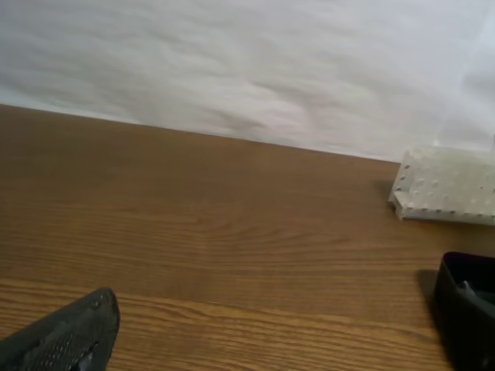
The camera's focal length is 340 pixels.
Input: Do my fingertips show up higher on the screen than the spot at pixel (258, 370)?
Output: Yes.
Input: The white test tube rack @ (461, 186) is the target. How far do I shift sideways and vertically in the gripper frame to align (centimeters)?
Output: Right: 22.9cm, down: 13.0cm.
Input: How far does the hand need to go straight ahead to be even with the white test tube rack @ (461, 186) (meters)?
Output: 0.355m.
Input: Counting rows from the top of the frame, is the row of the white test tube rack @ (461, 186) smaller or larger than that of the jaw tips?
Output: Smaller.
